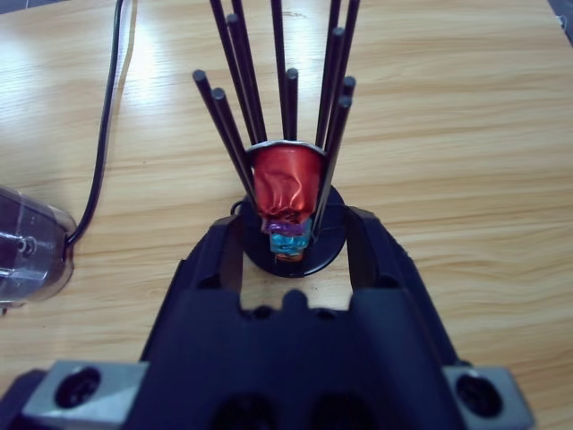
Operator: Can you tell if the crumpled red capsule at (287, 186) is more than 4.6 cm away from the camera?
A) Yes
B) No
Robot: A
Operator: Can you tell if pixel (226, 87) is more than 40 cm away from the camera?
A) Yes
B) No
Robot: B
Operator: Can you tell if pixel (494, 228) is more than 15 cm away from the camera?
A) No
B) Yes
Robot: B
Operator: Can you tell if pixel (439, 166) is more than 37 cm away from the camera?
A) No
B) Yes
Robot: A
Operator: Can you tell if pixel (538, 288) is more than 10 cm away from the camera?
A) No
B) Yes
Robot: B
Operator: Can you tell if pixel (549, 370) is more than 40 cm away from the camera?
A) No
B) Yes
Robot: A
